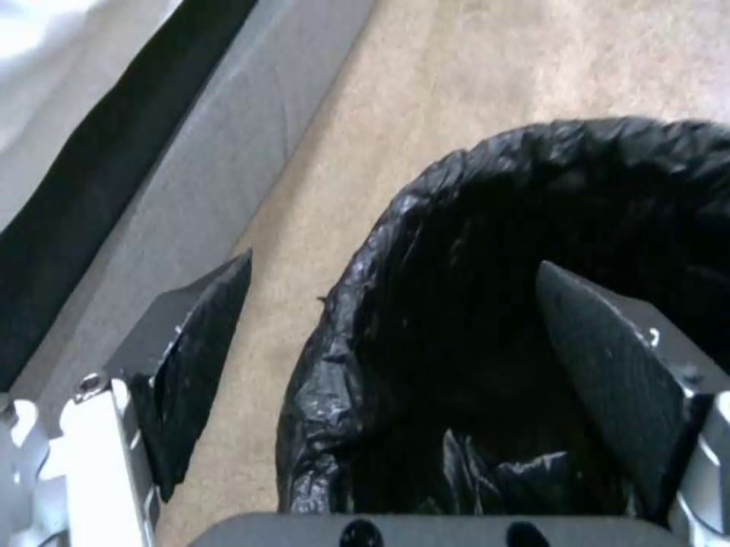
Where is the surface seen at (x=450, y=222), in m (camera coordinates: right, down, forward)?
(0.052, -0.022, 0.220)

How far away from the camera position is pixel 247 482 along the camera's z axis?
40.6 cm

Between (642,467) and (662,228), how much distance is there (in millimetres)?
178

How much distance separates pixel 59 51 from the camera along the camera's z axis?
0.202 metres

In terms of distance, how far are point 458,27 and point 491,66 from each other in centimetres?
10.3

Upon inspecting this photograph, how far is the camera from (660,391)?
0.074m

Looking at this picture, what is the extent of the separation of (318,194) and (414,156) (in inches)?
6.13

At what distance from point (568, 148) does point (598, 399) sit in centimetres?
14.6

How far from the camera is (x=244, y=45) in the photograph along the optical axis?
1.391 feet

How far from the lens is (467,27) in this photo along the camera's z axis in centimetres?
69.4

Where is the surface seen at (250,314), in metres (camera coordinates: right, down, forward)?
(-0.149, 0.040, 0.492)

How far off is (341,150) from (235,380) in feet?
1.016

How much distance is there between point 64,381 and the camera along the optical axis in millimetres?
308

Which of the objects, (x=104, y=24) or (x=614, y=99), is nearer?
(x=104, y=24)

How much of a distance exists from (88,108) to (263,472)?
0.997 ft

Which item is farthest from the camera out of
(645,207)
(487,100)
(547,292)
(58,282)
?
(487,100)

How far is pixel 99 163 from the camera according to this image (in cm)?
28.9

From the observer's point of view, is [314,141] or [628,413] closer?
[628,413]

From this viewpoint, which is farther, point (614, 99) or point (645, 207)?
point (614, 99)

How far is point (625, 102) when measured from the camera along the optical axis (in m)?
0.576

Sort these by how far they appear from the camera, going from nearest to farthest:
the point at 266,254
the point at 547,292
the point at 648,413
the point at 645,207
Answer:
the point at 648,413 < the point at 547,292 < the point at 645,207 < the point at 266,254

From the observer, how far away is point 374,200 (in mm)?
551

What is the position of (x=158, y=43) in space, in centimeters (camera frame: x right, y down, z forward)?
(-17.5, -14.7, 31.6)
